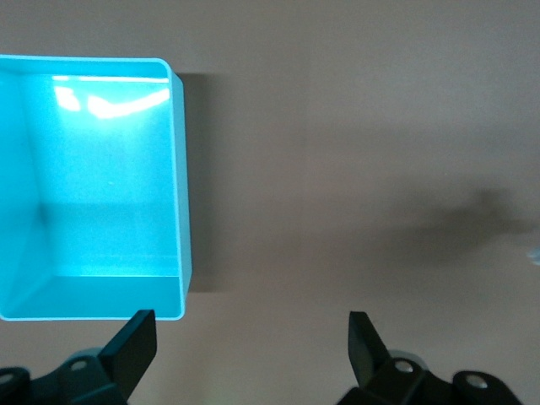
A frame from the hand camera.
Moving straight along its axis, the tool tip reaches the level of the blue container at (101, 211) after 32.7 centimeters.
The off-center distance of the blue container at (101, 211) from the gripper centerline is 24.7 centimeters to the left.
